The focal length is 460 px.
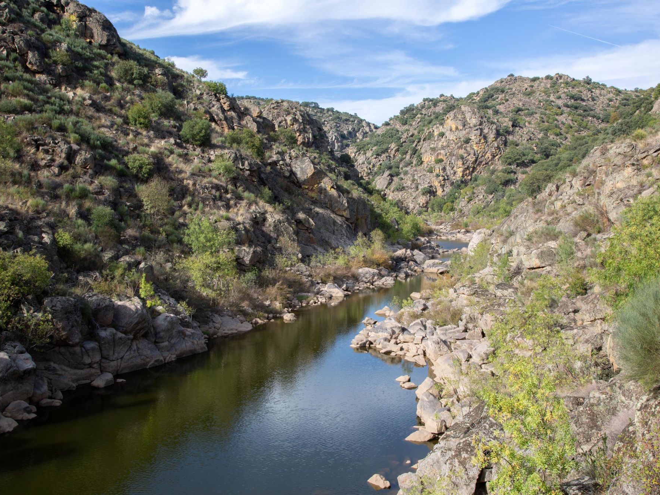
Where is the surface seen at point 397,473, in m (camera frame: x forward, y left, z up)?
(15.07, -2.21, -7.43)

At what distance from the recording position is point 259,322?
111 feet

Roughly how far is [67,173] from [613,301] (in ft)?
115

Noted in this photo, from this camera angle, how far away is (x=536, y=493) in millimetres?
7559

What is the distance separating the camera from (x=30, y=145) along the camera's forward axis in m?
34.0

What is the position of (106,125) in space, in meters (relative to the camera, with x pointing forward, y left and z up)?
(42.96, 20.57, 11.24)

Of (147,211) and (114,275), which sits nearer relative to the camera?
(114,275)

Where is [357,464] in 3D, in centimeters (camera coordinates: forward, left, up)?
(1573, -95, -743)

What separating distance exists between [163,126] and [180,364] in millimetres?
30330

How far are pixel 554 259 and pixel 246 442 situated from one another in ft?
59.3

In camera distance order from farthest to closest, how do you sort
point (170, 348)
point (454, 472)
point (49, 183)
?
point (49, 183), point (170, 348), point (454, 472)

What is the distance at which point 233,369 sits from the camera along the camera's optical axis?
25.3 metres

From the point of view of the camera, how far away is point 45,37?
44109 mm

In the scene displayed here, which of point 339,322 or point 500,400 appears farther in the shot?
point 339,322

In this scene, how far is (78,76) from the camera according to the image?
4548 centimetres

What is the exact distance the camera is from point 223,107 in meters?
56.6

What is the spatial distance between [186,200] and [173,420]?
25.3 meters

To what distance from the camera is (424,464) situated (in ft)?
40.3

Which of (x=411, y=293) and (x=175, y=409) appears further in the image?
(x=411, y=293)

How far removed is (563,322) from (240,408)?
13924 mm

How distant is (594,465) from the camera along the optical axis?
8654mm

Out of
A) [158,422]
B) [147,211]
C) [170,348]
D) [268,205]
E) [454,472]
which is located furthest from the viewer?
[268,205]

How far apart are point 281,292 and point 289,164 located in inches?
966
